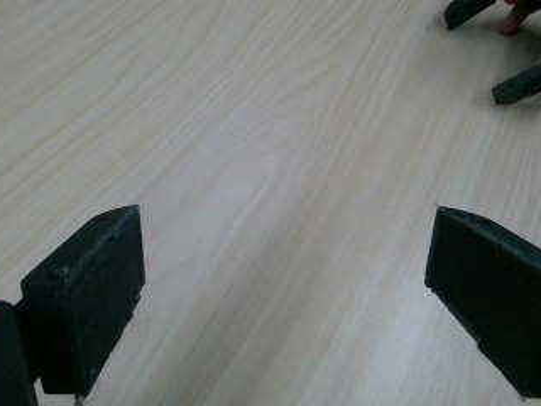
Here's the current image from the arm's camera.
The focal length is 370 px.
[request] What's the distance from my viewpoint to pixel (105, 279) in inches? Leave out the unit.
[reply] 2.9
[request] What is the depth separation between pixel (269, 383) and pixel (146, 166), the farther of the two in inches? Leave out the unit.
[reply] 2.0
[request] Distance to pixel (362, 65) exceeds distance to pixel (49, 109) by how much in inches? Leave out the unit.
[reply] 2.2
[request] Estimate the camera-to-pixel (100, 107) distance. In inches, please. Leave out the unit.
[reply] 10.2
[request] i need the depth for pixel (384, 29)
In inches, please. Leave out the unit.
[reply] 13.2
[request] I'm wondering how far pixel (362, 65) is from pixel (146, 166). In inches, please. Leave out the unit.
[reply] 7.7
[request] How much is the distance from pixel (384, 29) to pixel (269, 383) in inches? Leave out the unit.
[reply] 12.1
